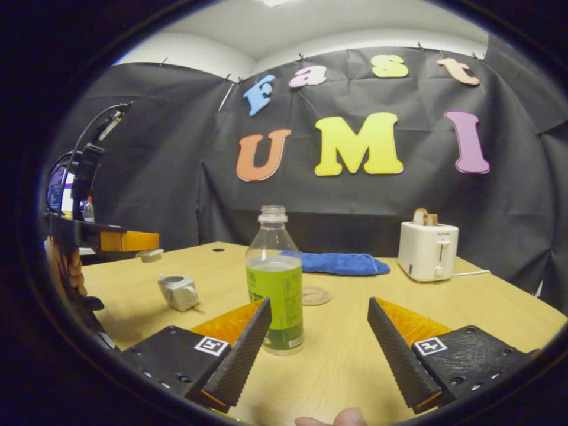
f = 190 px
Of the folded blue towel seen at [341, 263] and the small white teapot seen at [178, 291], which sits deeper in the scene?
The folded blue towel.
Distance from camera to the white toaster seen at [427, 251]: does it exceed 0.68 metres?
Nope.
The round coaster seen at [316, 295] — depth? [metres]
0.357 metres.
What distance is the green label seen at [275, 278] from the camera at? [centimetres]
16.8 centimetres.
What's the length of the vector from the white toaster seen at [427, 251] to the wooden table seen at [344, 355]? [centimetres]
33.2 centimetres.
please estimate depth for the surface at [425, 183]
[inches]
19.6 inches.
